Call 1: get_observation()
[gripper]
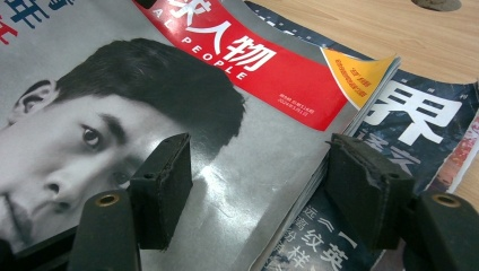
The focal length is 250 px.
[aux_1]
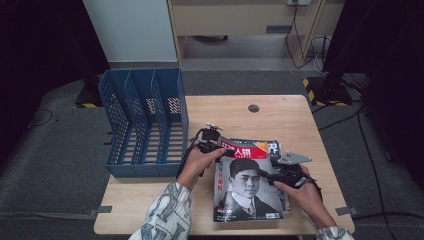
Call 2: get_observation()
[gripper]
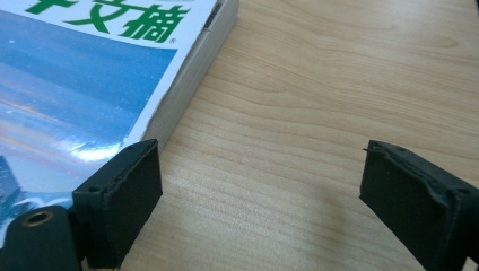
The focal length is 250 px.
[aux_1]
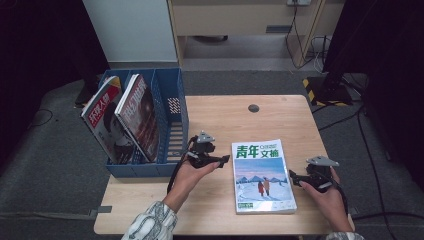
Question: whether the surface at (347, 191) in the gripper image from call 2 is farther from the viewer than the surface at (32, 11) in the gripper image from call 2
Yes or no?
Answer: no

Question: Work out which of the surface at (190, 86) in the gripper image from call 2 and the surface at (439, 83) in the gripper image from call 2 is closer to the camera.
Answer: Checking the surface at (190, 86) in the gripper image from call 2 against the surface at (439, 83) in the gripper image from call 2, the one with less depth is the surface at (190, 86) in the gripper image from call 2.

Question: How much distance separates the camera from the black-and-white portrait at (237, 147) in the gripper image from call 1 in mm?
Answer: The camera is separated from the black-and-white portrait at (237, 147) in the gripper image from call 1 by 104 mm.

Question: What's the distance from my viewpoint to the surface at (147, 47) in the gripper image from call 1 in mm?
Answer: Along the camera's viewing axis, the surface at (147, 47) in the gripper image from call 1 is 165 mm out.

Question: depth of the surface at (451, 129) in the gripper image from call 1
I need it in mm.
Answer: The camera depth at the surface at (451, 129) in the gripper image from call 1 is 118 mm.

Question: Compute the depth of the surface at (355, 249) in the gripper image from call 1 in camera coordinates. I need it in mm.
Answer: The distance from the camera to the surface at (355, 249) in the gripper image from call 1 is 90 mm.

